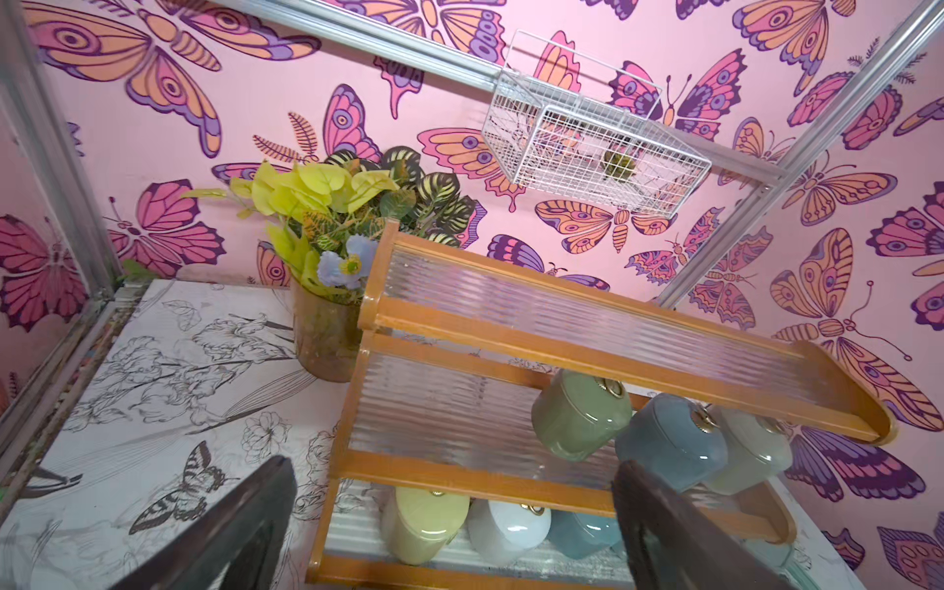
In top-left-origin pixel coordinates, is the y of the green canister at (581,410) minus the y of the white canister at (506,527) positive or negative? negative
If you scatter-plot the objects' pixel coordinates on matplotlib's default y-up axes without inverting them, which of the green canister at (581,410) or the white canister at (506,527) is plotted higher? the white canister
